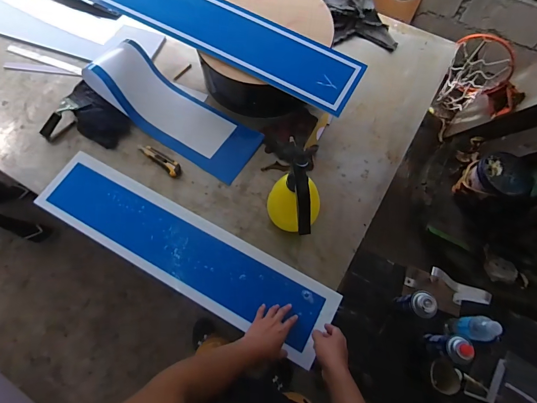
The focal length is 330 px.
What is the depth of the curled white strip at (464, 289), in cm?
94.3
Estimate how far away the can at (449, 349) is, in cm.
88.1
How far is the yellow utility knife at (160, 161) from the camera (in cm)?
99.4
